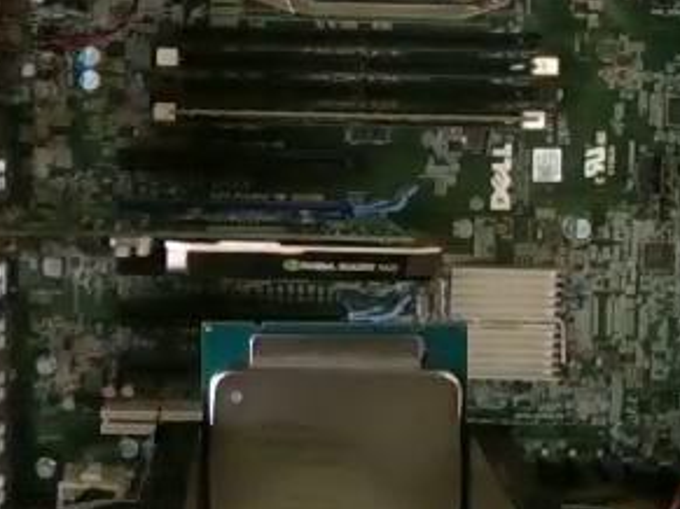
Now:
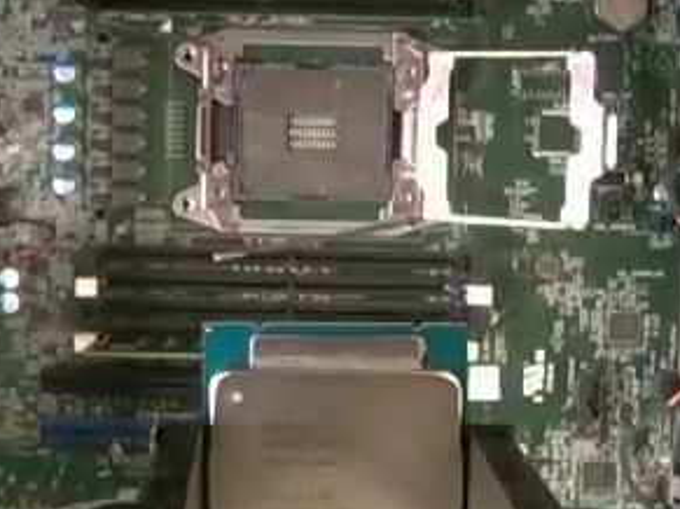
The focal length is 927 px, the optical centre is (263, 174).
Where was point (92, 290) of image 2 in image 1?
[173, 61]
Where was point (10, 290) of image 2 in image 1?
[90, 68]
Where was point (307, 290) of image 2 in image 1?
[376, 72]
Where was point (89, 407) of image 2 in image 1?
[164, 188]
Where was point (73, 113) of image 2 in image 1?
out of view
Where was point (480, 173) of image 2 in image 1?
out of view
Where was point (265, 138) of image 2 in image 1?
out of view
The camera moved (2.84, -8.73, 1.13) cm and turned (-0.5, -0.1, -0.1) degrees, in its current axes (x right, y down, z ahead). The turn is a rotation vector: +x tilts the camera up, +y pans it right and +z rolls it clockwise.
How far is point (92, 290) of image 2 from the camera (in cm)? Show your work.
In image 1: (173, 61)
Lens distortion: small
Corrected for the turn = (173, 61) rotated by (0.5, 0.1, 0.1) degrees = (175, 53)
Shift in y = 53 - 290 = -237 px
Pixels from centre = 53 - 174 = -121 px
Depth = (focal length * move down - pixels from centre * move ahead) / shift = (927 * (-8.73) - (-121) * 1.13) / (-237) = (-8092.71 - (-136.73)) / (-237) = -7955.98 / (-237) = 33.6 cm
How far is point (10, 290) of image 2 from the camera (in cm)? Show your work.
In image 1: (90, 68)
Lens distortion: small
Corrected for the turn = (90, 68) rotated by (0.5, 0.1, 0.1) degrees = (92, 60)
Shift in y = 60 - 290 = -230 px
Pixels from centre = 60 - 174 = -114 px
Depth = (focal length * move down - pixels from centre * move ahead) / shift = (927 * (-8.73) - (-114) * 1.13) / (-230) = (-8092.71 - (-128.82)) / (-230) = -7963.89 / (-230) = 34.6 cm
